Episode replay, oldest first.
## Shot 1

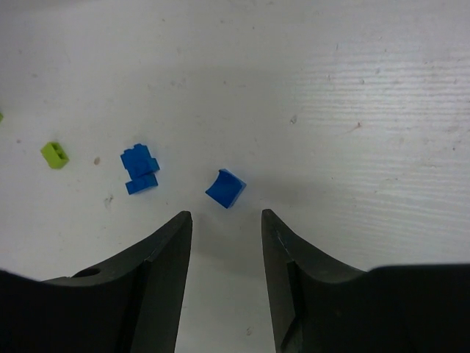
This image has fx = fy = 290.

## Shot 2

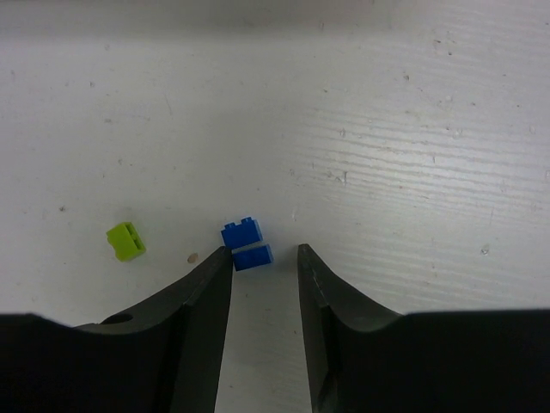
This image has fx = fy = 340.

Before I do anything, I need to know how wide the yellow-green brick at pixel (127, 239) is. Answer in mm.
Approximately 12 mm
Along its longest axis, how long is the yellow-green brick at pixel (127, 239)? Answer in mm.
Approximately 17 mm
